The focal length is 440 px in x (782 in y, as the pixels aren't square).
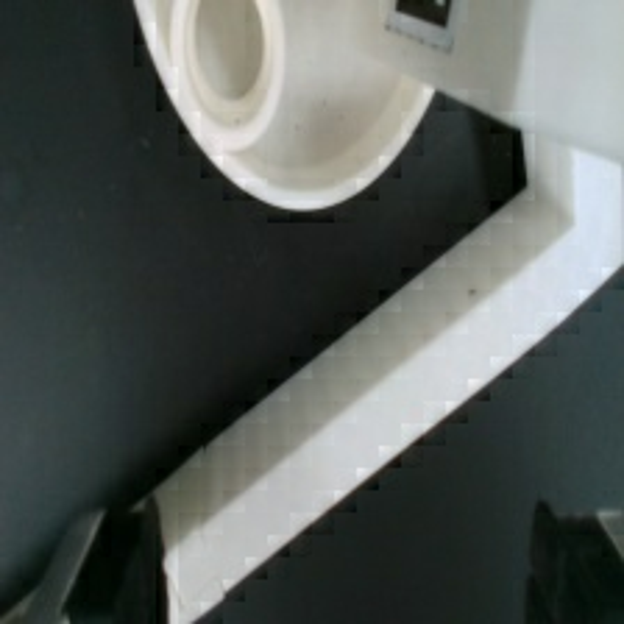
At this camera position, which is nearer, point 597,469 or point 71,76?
point 71,76

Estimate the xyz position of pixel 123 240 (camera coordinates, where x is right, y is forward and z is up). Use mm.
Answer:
(-70, 162, 14)

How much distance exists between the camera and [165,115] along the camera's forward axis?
155mm

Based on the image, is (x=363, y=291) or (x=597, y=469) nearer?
(x=363, y=291)

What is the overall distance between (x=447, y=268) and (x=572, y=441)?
0.333ft

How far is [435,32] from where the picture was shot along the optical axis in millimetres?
100

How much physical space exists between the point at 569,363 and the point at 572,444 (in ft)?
0.094

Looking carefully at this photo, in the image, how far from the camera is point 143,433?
0.590ft

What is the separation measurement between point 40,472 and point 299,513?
0.104m

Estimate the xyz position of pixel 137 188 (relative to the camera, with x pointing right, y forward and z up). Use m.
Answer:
(-0.064, 0.158, 0.024)

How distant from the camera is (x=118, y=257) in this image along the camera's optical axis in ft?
0.533

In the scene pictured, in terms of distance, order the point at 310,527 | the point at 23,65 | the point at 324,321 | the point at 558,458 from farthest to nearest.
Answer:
the point at 558,458 > the point at 310,527 > the point at 324,321 > the point at 23,65

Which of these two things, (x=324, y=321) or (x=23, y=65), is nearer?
(x=23, y=65)

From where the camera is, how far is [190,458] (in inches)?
7.34

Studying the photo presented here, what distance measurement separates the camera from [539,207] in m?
0.176

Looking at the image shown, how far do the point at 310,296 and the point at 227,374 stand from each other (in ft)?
0.128

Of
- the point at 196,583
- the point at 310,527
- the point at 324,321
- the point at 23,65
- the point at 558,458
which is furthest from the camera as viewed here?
the point at 558,458

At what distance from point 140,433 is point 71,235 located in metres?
0.051

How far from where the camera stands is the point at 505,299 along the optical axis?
0.164 m

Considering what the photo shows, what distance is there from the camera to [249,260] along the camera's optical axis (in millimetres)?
172

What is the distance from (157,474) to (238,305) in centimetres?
5.4

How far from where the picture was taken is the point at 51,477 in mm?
177

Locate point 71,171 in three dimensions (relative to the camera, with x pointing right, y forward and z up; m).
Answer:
(-0.085, 0.153, 0.026)
